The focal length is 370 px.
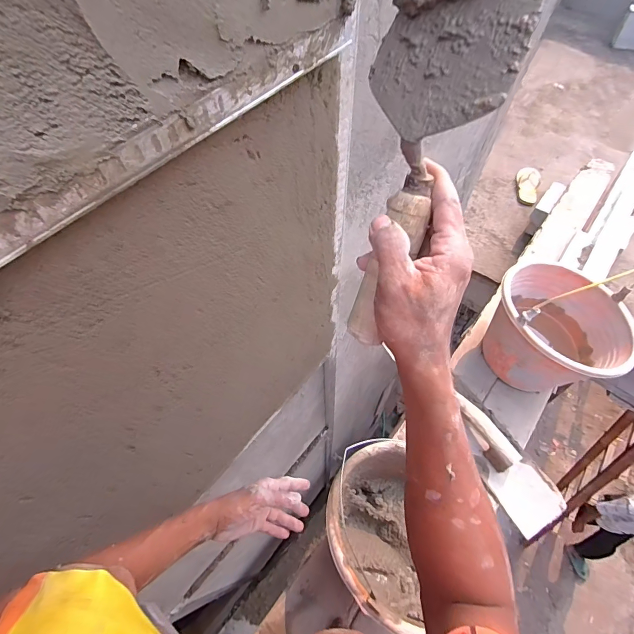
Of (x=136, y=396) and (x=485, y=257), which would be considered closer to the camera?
(x=136, y=396)

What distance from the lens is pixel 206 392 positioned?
58.7cm

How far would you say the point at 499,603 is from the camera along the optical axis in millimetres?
266

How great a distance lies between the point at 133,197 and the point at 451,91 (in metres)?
0.244

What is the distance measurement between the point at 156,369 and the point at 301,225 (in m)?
0.272

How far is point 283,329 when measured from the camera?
70.4 centimetres

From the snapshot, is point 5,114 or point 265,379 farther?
point 265,379

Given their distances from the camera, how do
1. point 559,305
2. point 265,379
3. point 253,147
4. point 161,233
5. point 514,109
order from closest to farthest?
point 161,233
point 253,147
point 265,379
point 559,305
point 514,109

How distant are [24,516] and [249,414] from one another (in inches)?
16.47

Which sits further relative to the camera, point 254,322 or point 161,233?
point 254,322

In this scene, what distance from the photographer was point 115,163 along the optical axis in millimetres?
258

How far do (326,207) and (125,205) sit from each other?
1.032 ft

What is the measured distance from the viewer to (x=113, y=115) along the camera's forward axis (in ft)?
0.799

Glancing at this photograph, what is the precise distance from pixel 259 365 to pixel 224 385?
9.4 cm

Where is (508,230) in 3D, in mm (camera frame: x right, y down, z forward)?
(836, -377, 1615)

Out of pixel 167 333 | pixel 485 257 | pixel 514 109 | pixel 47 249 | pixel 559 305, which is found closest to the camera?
pixel 47 249

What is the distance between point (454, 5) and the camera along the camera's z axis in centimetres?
21.1

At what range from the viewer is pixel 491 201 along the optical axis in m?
1.663

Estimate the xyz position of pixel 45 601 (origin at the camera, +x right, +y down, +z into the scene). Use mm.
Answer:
(-202, 211, 270)

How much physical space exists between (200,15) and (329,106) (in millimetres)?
212

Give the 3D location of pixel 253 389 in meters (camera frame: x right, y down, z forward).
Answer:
(-0.129, 0.148, 0.742)

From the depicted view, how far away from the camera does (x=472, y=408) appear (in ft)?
2.470

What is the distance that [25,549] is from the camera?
441 millimetres
